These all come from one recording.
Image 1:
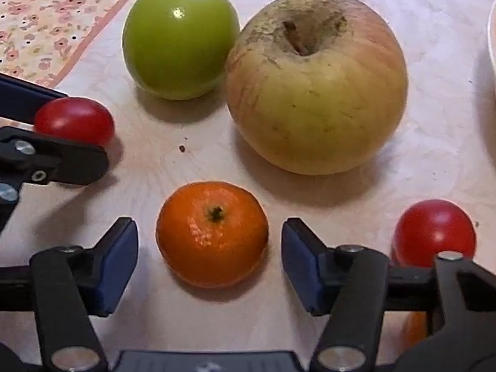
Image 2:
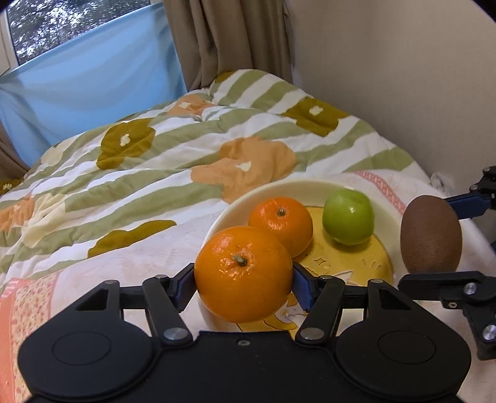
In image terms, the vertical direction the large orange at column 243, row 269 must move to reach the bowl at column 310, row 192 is up.
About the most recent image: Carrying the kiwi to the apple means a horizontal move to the left in the frame.
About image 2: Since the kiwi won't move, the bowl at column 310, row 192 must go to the right in the image to meet it.
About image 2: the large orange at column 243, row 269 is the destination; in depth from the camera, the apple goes closer
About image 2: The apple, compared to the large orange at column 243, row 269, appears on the right side in the image.
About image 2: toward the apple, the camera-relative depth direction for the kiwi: farther
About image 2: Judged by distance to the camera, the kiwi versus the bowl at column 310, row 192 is closer.
